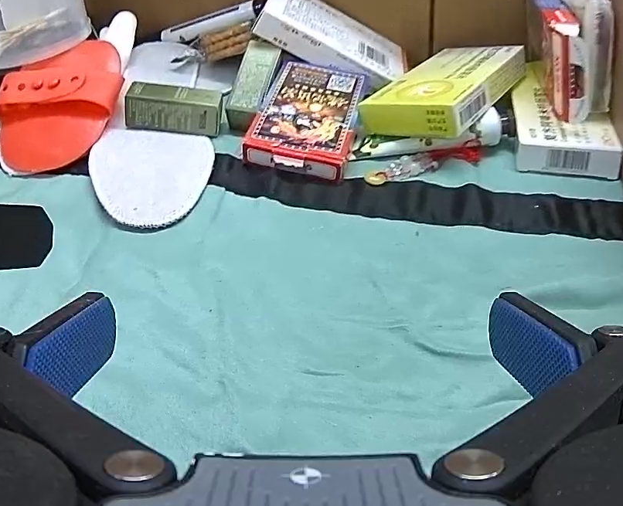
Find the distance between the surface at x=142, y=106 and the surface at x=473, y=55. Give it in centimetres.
Approximately 22.8 cm.

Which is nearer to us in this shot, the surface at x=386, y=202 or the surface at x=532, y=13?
The surface at x=386, y=202.

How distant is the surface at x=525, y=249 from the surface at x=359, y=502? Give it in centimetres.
Approximately 24.4 cm.

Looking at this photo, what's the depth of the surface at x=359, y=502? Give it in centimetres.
Approximately 5.7 cm.

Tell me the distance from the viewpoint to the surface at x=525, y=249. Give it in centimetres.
Approximately 27.7 cm.

